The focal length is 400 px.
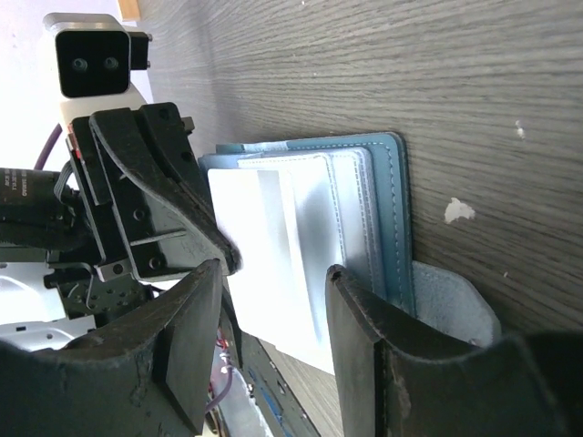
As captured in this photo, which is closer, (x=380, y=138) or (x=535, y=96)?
(x=535, y=96)

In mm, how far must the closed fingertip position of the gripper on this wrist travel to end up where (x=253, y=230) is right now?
26

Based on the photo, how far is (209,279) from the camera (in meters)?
0.123

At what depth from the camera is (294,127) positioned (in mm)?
179

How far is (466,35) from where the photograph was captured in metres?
0.088

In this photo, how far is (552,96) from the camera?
75 mm

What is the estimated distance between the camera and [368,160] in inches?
4.77

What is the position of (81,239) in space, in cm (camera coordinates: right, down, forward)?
(-16.2, 1.6, 29.8)

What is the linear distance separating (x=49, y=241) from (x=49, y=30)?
14.3 centimetres

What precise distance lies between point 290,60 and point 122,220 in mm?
129

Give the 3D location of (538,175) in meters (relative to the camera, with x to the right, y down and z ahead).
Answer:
(0.050, -0.009, 0.081)

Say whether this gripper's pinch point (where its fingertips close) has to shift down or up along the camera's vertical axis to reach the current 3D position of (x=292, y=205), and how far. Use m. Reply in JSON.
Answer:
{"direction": "up", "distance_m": 0.025}

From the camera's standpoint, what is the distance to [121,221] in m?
0.220

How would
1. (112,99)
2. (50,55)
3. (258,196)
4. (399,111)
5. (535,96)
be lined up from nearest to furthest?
(535,96)
(399,111)
(258,196)
(50,55)
(112,99)

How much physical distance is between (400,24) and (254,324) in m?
0.140

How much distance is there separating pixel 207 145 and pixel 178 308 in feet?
0.875

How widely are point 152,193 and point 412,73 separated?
14.2 centimetres

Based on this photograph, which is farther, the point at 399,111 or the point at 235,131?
the point at 235,131

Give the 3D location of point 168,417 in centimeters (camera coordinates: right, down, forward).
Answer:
(-2.5, 4.0, 7.7)

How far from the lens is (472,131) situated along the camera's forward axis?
9.3cm

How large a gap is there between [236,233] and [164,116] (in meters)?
0.104

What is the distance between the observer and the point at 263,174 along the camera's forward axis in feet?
0.515

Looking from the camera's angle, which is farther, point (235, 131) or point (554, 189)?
point (235, 131)

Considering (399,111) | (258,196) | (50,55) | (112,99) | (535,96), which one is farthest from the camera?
(112,99)

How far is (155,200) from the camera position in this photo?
217mm

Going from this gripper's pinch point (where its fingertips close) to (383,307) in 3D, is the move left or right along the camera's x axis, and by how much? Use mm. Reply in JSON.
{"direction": "right", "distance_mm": 30}

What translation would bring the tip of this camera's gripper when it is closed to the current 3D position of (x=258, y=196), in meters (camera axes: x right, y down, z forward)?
(-0.006, -0.029, 0.012)
